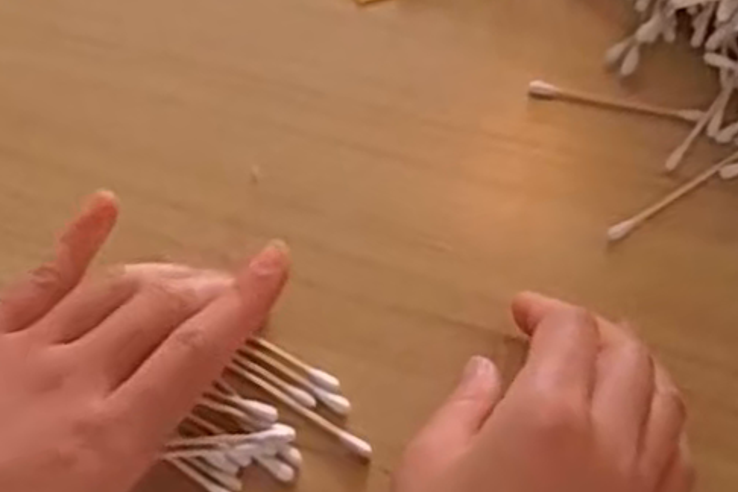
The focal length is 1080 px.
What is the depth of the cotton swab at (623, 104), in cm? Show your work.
Endpoints: (526, 88), (701, 117)
Actual size ≈ 7.1 cm
Size in pixels = √((701 − 526)² + (117 − 88)²) = 177 px
Distance from the camera = focal length × actual size ÷ size in pixels = 1080 × 7.1 ÷ 177 = 43.3 cm
